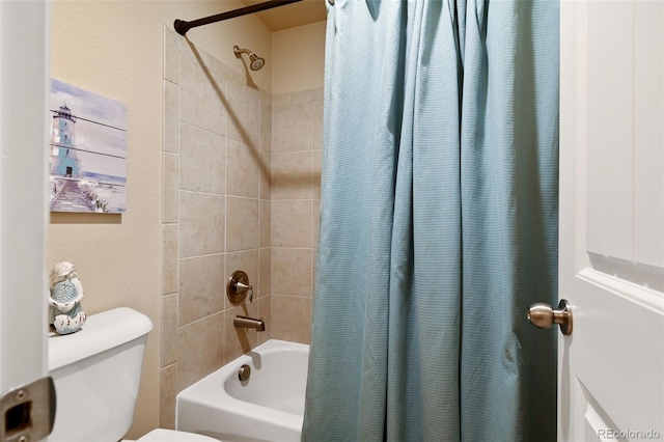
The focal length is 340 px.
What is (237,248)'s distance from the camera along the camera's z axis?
1.68 meters

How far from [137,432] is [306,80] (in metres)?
1.79

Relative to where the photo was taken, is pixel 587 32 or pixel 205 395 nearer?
pixel 587 32

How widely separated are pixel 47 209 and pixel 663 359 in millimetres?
574

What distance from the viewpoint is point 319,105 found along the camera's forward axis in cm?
189

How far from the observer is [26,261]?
0.86 feet

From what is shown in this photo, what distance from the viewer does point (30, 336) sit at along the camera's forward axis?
0.27m

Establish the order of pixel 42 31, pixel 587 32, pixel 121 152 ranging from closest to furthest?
pixel 42 31 < pixel 587 32 < pixel 121 152

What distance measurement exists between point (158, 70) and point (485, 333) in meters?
1.39

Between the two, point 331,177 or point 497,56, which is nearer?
point 497,56

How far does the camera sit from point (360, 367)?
3.49 feet

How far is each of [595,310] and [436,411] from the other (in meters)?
0.56

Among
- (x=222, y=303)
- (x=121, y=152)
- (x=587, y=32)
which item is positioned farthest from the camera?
(x=222, y=303)

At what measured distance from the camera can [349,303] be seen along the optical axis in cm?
109

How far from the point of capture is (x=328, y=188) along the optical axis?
3.58ft

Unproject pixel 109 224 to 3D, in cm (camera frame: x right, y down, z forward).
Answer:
(-70, 1, 106)

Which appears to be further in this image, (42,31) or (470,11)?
(470,11)

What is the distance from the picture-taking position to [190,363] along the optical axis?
1.40 metres

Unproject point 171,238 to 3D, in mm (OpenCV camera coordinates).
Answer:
(-616, 66, 1292)

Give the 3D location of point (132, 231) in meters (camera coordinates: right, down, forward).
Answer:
(-0.68, 0.04, 1.14)

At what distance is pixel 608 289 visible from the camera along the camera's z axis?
0.44 meters

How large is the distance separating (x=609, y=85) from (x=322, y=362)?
0.96 metres

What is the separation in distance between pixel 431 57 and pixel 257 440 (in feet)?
4.59
